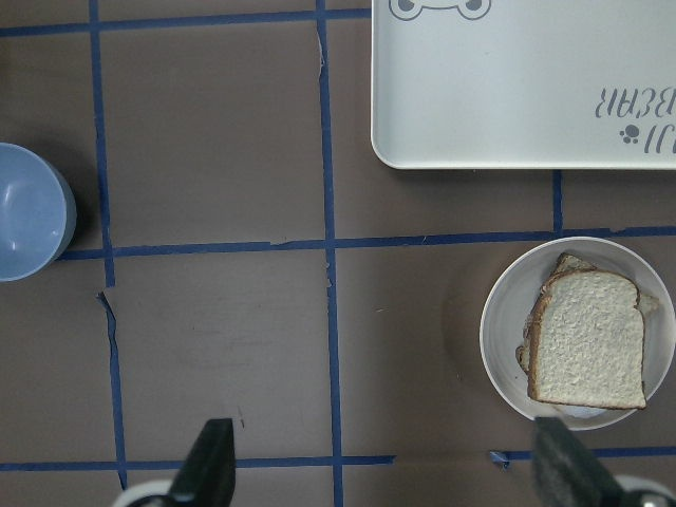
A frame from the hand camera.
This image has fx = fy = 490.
Prompt: Is the plate @ (512, 296) leftward or rightward of the gripper?
A. left B. right
Response: B

Prompt: How far in front of the end effector tip, along its axis, is the plate @ (512, 296)?
A. 36 cm B. 18 cm
Response: A

